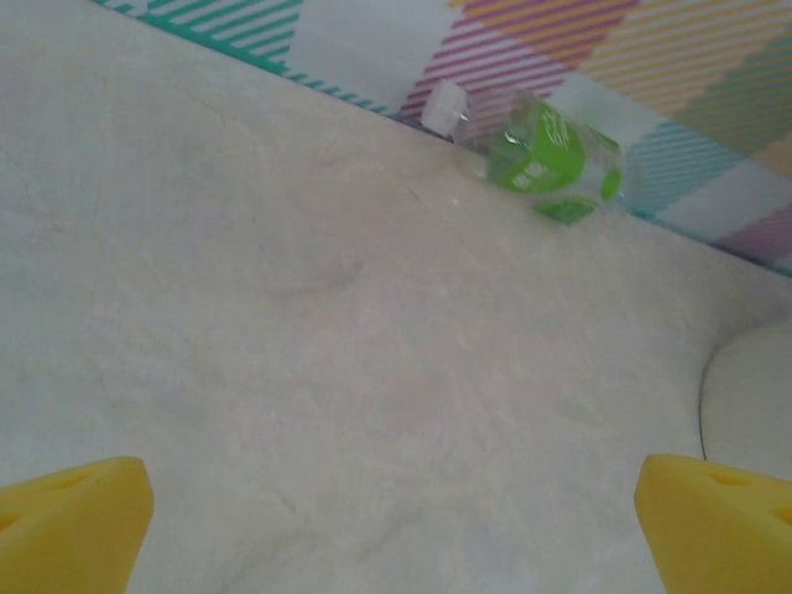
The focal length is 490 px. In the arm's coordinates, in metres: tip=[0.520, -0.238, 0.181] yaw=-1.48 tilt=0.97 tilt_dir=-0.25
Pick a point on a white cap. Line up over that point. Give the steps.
White cap: pixel (443, 110)
Going straight down, the gripper lands at: (241, 507)
Offset right in the picture ≈ 0.090 m
Offset up in the picture ≈ 0.235 m
Picture right, in the arm's axes = (cos(yaw), sin(yaw)) = (cos(-1.48), sin(-1.48)) = (0.091, -0.996)
Picture up, in the arm's axes = (-sin(yaw), cos(yaw)) = (0.996, 0.091)
Move = offset right × picture right + offset up × picture up = 0.090 × (0.091, -0.996) + 0.235 × (0.996, 0.091) = (0.242, -0.068) m
Target = tip + move = (0.520, -0.238) + (0.242, -0.068) = (0.762, -0.306) m
Length of the move = √(0.242² + (-0.068)²) = 0.251 m
Lined up already (within 0.02 m)? 0.251 ≥ 0.02, so no
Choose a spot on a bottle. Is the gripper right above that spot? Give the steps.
Bottle: pixel (573, 170)
Going straight down, the gripper lands at: (241, 507)
Offset right in the picture ≈ 0.177 m
Offset up in the picture ≈ 0.205 m
Picture right, in the arm's axes = (cos(yaw), sin(yaw)) = (cos(-1.48), sin(-1.48)) = (0.091, -0.996)
Picture up, in the arm's axes = (-sin(yaw), cos(yaw)) = (0.996, 0.091)
Move = offset right × picture right + offset up × picture up = 0.177 × (0.091, -0.996) + 0.205 × (0.996, 0.091) = (0.220, -0.158) m
Target = tip + move = (0.520, -0.238) + (0.220, -0.158) = (0.740, -0.396) m
Length of the move = √(0.220² + (-0.158)²) = 0.271 m
Lined up (within 0.02 m)? 0.271 ≥ 0.02, so no
